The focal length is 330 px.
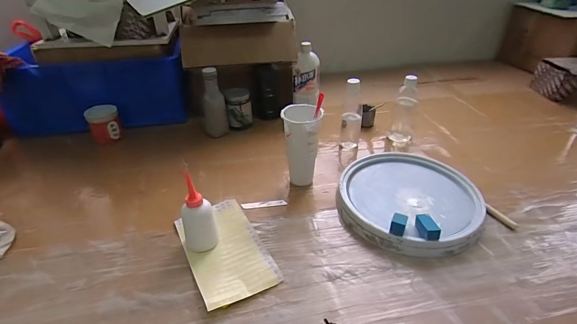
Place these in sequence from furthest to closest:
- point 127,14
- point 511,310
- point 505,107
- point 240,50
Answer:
point 505,107 → point 240,50 → point 127,14 → point 511,310

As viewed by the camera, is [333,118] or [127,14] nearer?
[127,14]

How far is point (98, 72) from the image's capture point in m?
0.976

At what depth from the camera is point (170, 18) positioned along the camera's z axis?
108.1 centimetres

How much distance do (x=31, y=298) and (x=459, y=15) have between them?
1975 mm

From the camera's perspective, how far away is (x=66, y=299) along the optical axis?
54.0cm

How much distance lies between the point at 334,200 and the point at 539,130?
0.884 meters

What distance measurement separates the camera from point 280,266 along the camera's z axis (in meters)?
0.588

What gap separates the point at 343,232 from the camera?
2.259 ft

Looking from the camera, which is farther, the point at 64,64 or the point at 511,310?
the point at 64,64

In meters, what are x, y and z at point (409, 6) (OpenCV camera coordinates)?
(0.563, -0.727, 1.530)

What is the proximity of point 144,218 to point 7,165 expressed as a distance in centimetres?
60.5

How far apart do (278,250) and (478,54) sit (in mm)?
1660

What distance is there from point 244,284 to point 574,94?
1.406m

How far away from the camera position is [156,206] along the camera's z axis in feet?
2.441

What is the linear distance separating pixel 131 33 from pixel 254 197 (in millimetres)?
574

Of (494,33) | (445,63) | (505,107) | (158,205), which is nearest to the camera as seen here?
(158,205)

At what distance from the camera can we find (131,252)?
626mm

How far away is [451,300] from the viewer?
0.535 metres

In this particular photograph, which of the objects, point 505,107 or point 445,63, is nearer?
point 505,107

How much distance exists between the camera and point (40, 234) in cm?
67.2

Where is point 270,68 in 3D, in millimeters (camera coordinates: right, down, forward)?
(-55, -289, 1010)

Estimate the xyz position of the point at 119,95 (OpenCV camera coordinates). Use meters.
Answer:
(-0.526, -0.208, 1.021)
